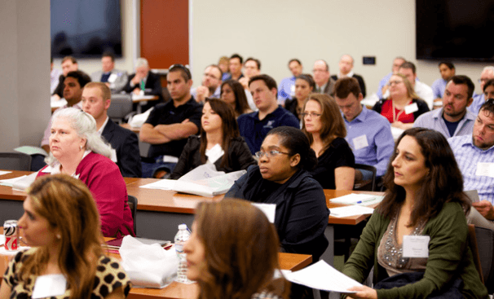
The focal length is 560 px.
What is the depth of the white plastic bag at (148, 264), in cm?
220.9
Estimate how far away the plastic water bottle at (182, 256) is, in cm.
249.8
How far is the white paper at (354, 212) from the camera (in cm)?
344.9
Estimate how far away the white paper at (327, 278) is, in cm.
225.6
